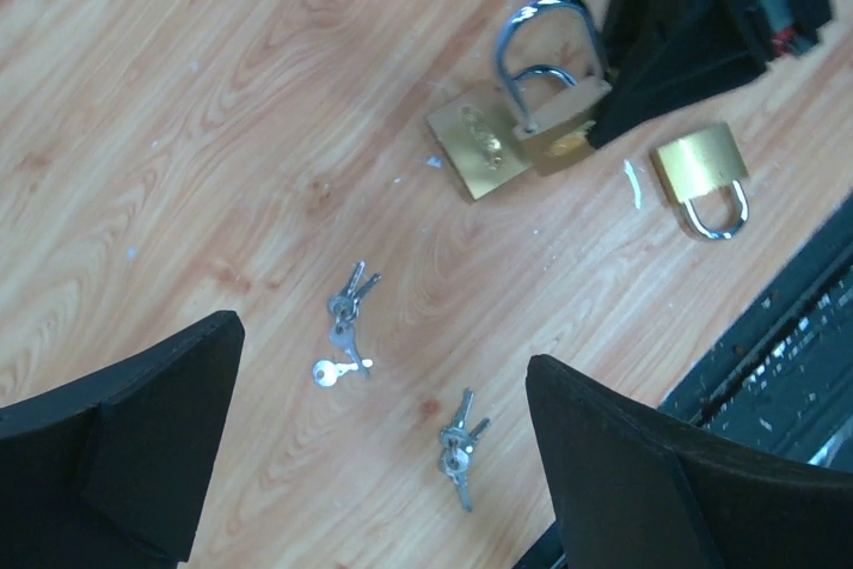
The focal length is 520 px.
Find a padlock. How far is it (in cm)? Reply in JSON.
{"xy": [700, 161], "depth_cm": 33.2}
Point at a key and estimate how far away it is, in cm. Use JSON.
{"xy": [327, 371], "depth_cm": 36.7}
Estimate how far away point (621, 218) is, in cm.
34.9
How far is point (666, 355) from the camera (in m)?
0.34
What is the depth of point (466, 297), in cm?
35.9
